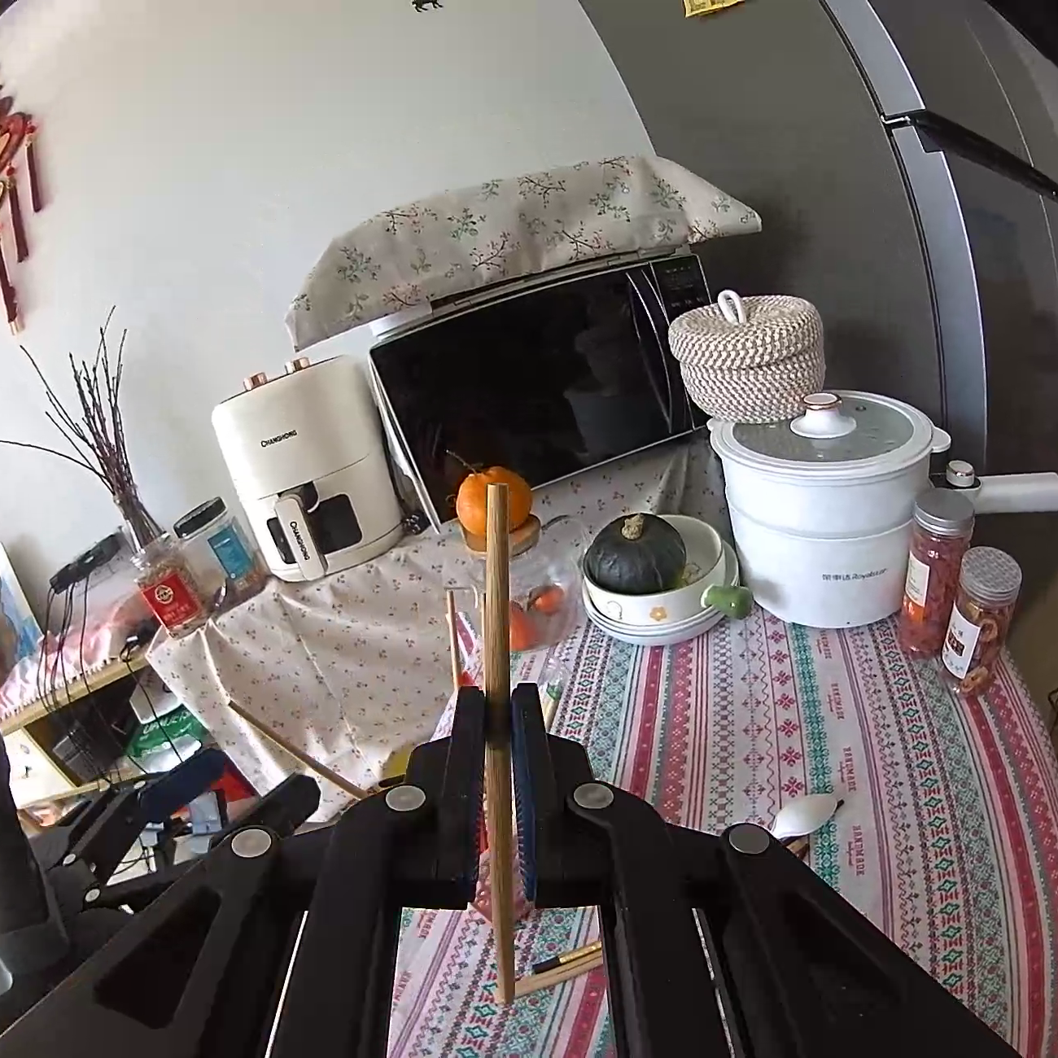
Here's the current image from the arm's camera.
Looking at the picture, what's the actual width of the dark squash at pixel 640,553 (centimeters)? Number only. 10.0
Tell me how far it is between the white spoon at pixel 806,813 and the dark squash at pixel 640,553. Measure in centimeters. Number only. 28.3
